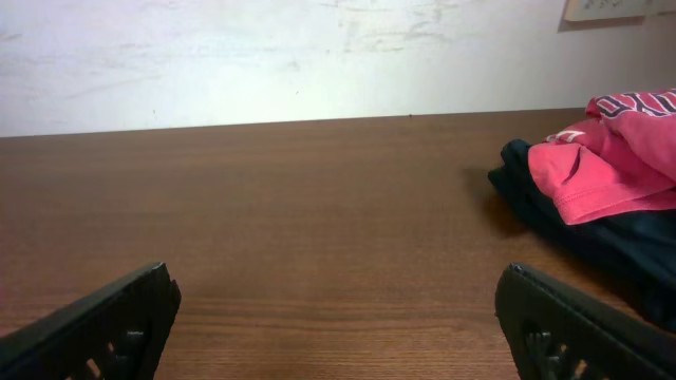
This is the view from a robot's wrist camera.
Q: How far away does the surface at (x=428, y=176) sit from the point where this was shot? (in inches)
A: The surface at (x=428, y=176) sits about 17.5 in away.
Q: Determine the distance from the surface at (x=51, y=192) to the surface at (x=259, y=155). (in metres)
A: 0.290 m
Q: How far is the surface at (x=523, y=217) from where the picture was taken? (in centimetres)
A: It's 35.5 cm away.
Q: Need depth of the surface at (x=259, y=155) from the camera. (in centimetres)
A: Around 52.0 cm.
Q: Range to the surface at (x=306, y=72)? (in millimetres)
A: It's roughly 569 mm from the lens.
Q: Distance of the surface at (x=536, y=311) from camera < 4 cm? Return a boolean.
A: False
